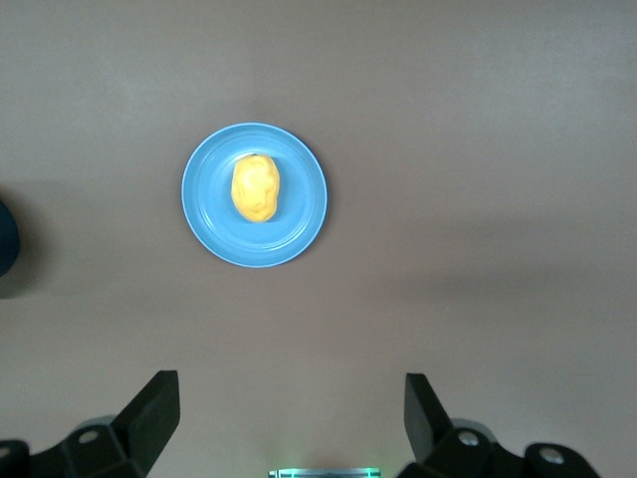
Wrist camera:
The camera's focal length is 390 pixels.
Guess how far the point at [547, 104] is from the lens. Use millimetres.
approx. 516 mm

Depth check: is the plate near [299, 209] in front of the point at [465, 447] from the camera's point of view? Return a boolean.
false

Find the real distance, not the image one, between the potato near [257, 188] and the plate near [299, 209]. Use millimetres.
approx. 76 mm

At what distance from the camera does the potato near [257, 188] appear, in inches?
approx. 19.5 in

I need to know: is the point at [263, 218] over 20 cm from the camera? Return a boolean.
true

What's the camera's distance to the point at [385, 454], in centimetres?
approx. 64.6 cm

